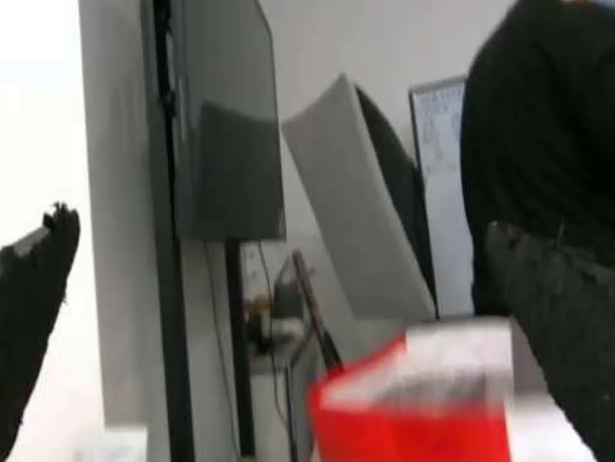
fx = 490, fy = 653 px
**Question:** What's the z-distance of point (359, 68) from the camera?
A: 162.4 inches
B: 115.4 inches
**Answer:** B

**Question:** Distance of point (14, 213) from camera < 14 inches?
A: Yes
B: No
**Answer:** B

**Question:** Let me know the depth of point (8, 21).
A: 5.7 inches
B: 34.7 inches
C: 10.4 inches
D: 19.0 inches
**Answer:** B

